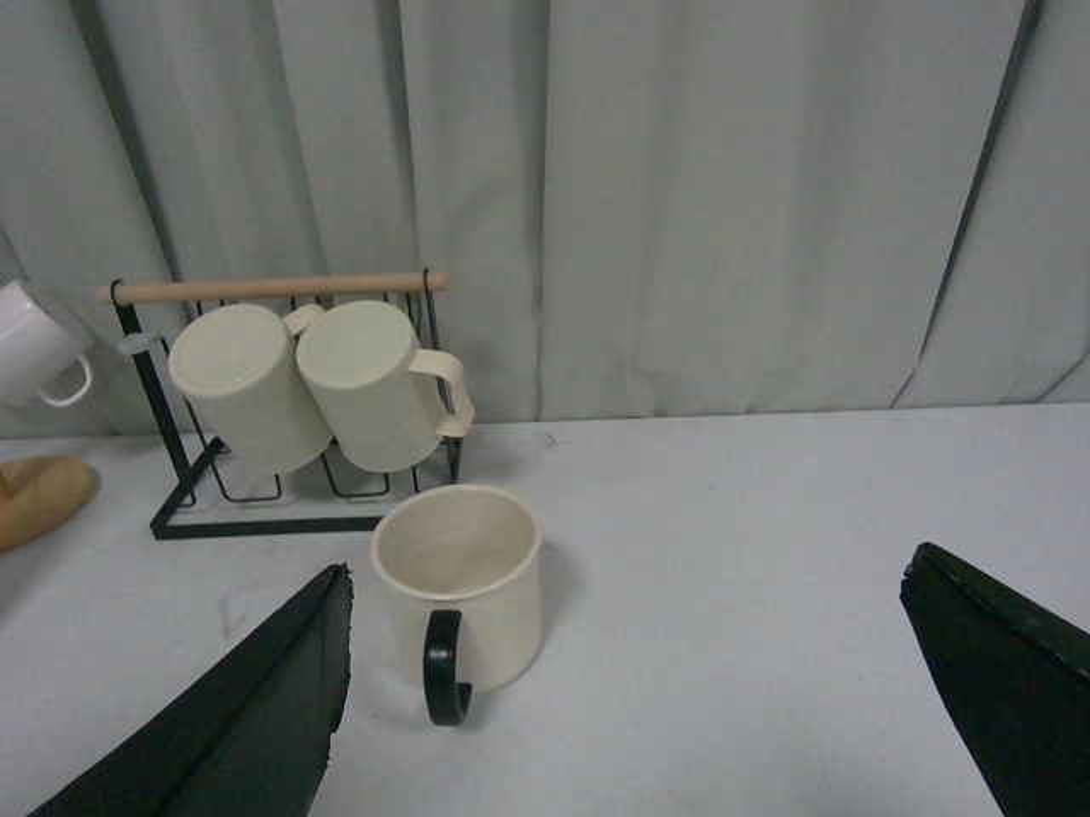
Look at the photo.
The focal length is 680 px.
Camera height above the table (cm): 33.4
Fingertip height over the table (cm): 26.4
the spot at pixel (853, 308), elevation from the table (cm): 11.9
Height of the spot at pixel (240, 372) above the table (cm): 15.2
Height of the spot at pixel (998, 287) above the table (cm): 13.7
